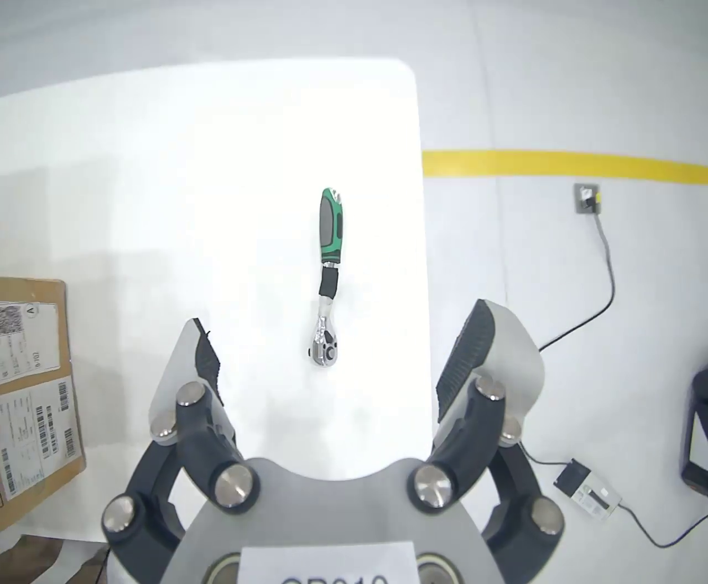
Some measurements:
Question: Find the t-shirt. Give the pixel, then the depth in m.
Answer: Can't see any t-shirt.

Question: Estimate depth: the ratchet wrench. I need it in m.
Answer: 0.294

